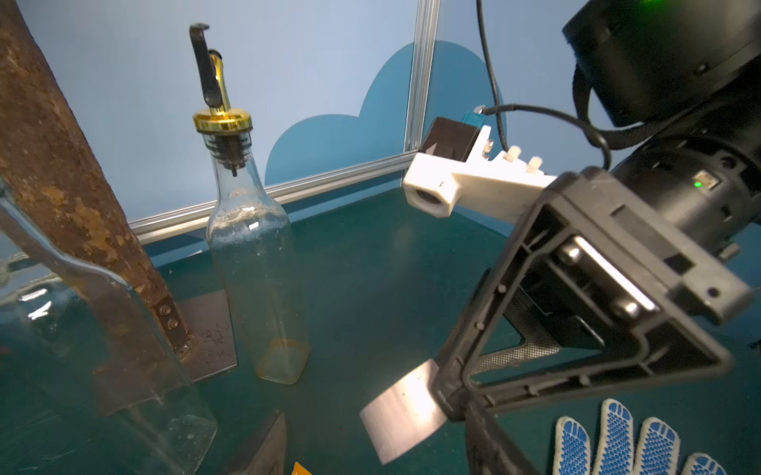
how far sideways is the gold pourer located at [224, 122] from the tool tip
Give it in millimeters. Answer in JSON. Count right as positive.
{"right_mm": -95}
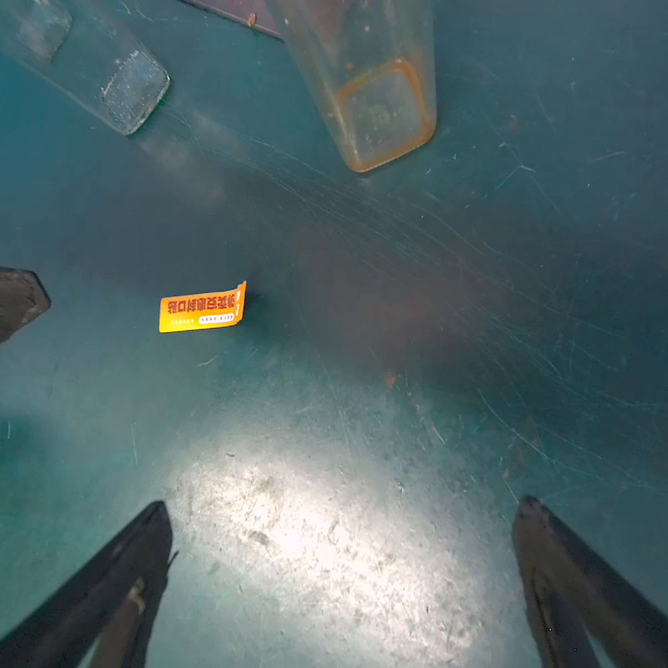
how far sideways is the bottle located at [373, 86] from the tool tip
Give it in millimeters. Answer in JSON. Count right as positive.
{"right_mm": 16}
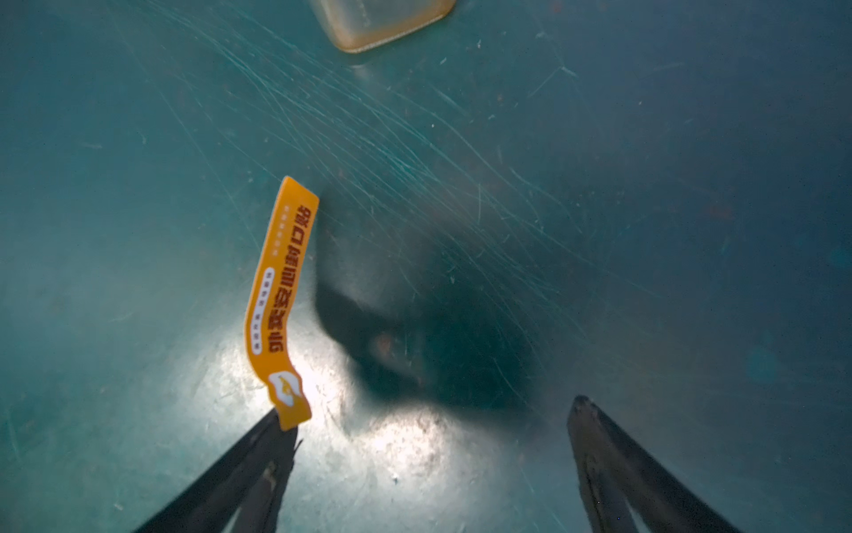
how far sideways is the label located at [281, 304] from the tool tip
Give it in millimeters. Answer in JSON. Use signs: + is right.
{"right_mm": -51}
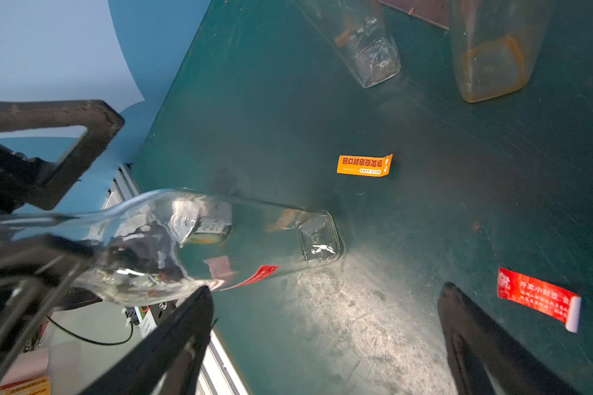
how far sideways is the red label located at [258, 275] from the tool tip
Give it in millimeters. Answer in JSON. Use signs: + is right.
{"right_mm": -43}
